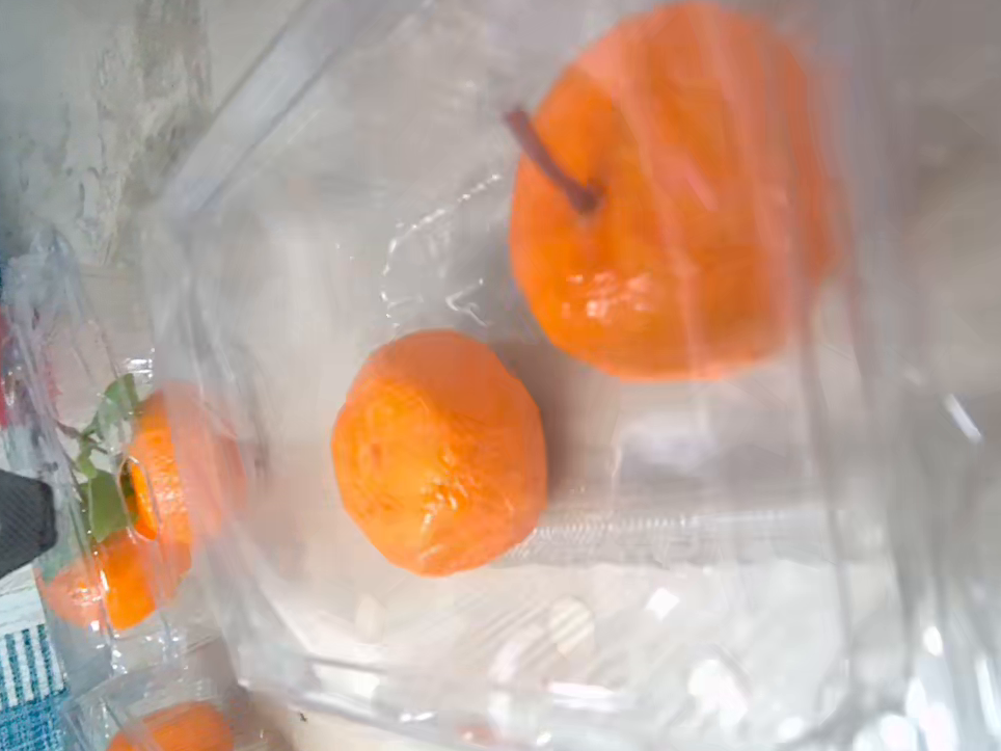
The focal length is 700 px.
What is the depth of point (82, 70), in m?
0.386
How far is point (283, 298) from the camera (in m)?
0.272
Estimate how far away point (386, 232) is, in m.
0.221
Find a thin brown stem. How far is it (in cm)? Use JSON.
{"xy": [573, 189], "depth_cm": 13.2}
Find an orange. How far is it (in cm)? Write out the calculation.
Pixel: (441, 465)
Endpoints: (408, 335), (469, 568)
Apparent size = √((469 − 408)² + (568 − 335)²) = 241 px
Physical size ≈ 5.8 cm
Distance from the camera = focal length × physical size / apparent size = 700 × 5.8 / 241 = 16.8 cm
